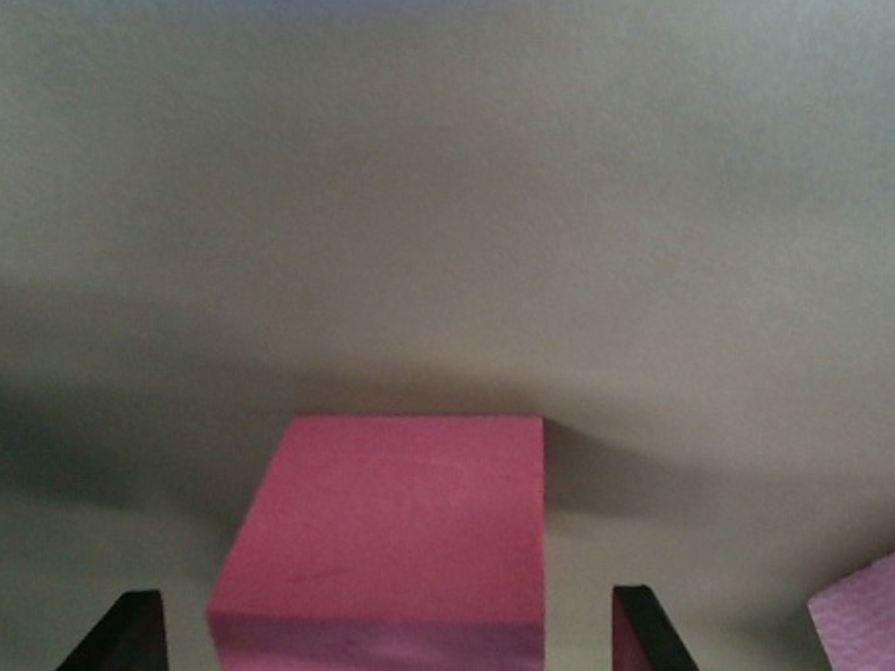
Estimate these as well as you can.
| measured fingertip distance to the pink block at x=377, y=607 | 0.040 metres |
